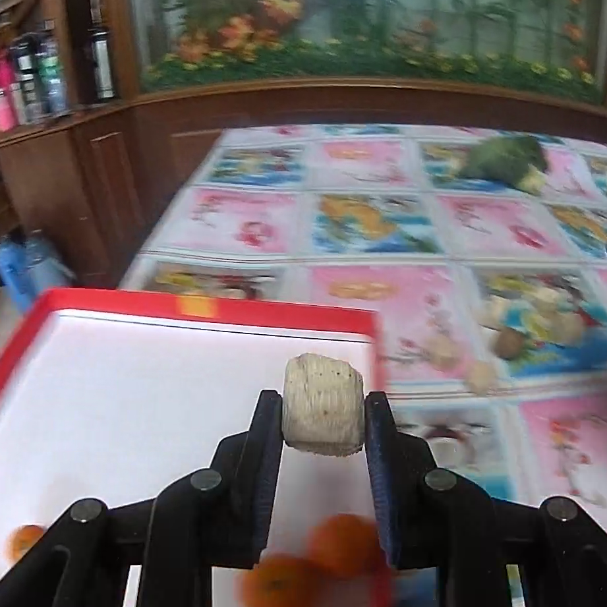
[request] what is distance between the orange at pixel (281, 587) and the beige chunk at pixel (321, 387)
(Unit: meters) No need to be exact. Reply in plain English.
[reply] The estimated distance from the beige chunk at pixel (321, 387) to the orange at pixel (281, 587) is 0.09m.
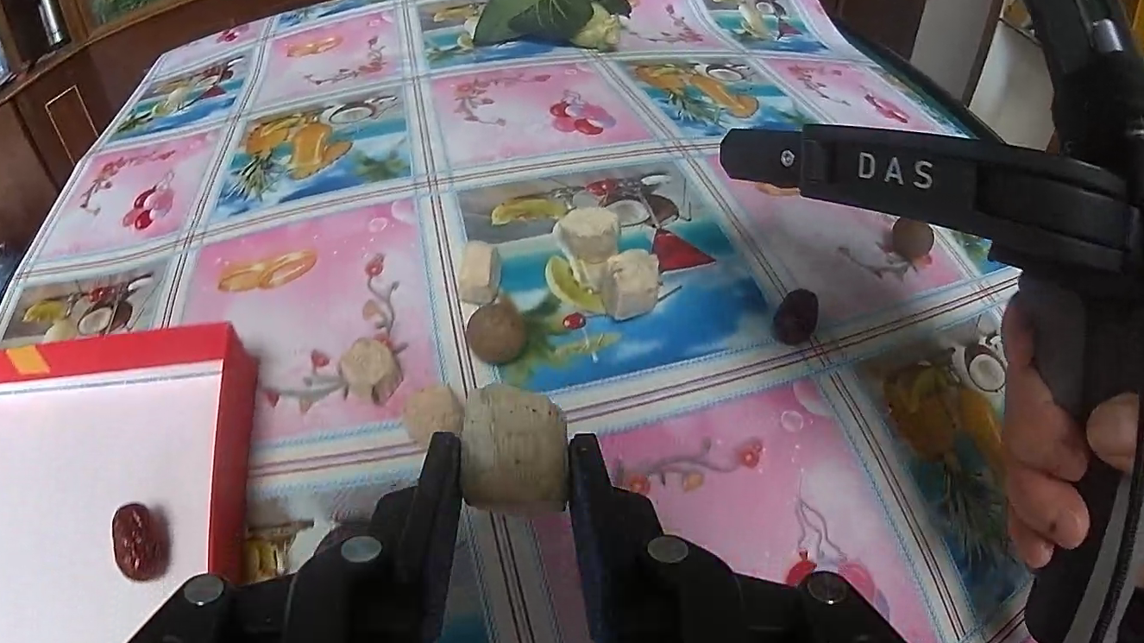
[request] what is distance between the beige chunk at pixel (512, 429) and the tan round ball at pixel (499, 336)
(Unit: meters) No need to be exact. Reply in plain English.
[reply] The estimated distance from the tan round ball at pixel (499, 336) to the beige chunk at pixel (512, 429) is 0.08m.
